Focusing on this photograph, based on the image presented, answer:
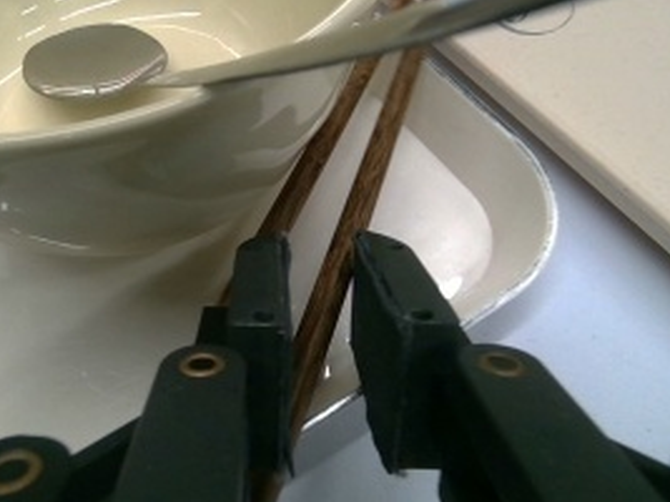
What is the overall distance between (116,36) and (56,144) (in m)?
0.096

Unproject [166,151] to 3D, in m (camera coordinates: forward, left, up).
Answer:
(0.072, 0.023, 0.014)

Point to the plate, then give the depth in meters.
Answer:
(432, 186), 0.146 meters

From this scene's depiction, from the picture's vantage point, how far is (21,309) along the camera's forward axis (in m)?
0.118

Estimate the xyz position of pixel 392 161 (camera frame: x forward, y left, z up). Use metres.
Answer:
(0.149, -0.015, 0.024)

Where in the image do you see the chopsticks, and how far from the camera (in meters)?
(367,161), 0.146 meters

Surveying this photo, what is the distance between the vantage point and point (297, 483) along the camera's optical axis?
109 mm

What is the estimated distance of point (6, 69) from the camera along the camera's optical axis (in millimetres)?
134

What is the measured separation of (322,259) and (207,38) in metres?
0.079

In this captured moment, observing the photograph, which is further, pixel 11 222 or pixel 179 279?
pixel 179 279

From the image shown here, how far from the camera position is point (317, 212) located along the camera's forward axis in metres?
0.136

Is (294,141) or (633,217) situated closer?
(294,141)

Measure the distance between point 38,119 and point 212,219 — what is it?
0.077 metres

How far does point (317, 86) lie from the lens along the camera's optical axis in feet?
0.281

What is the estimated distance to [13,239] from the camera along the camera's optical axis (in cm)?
9.1

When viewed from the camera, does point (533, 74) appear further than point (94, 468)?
Yes

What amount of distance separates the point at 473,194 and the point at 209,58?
3.17 inches

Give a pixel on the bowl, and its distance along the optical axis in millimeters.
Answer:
[104,186], 73 millimeters

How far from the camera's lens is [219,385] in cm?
6.3

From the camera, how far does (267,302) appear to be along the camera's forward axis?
0.078 m
